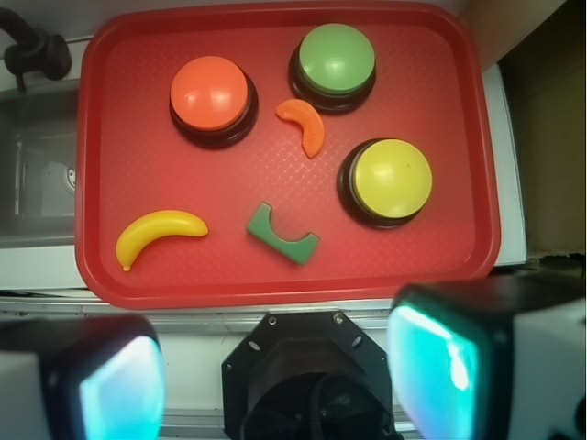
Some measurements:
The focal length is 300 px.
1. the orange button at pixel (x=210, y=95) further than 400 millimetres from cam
No.
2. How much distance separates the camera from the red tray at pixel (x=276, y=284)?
About 285 millimetres.
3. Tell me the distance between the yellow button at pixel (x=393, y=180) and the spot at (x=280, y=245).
Straight line: 114 millimetres.
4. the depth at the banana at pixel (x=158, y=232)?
Roughly 268 millimetres from the viewpoint.
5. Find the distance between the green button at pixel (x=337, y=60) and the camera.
It's 264 millimetres away.
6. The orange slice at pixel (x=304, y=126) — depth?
Around 286 millimetres.
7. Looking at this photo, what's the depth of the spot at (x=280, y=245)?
Looks like 265 millimetres.
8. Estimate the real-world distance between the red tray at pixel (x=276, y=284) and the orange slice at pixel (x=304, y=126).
About 152 millimetres apart.
